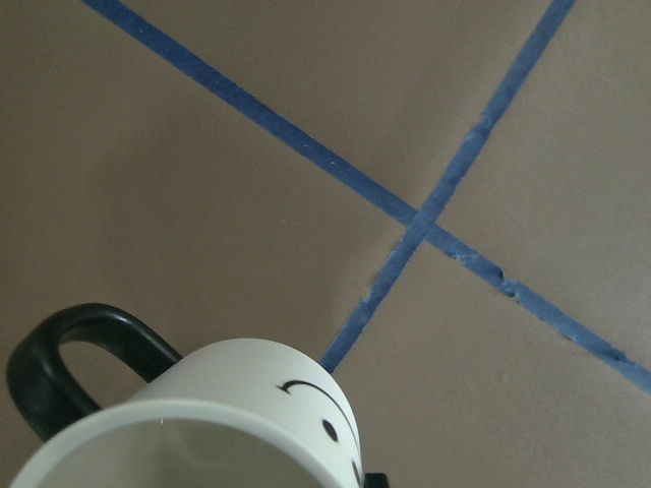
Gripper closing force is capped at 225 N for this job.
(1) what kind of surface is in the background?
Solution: Plain brownish surface with blue lines
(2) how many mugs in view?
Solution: Just one
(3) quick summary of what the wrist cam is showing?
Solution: A white mug with a black handle and a drawn face sits in the lower left, over a brownish surface marked with two crossing strips of blue tape.
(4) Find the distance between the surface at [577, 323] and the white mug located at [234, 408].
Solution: 19.6 centimetres.
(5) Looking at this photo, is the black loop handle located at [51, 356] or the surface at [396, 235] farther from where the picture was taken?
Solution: The surface at [396, 235].
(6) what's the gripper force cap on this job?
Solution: The closing force is capped at 225 N.
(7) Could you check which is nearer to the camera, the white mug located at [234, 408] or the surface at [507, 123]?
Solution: The white mug located at [234, 408].
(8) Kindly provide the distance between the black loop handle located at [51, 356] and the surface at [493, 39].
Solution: 22.7 centimetres.
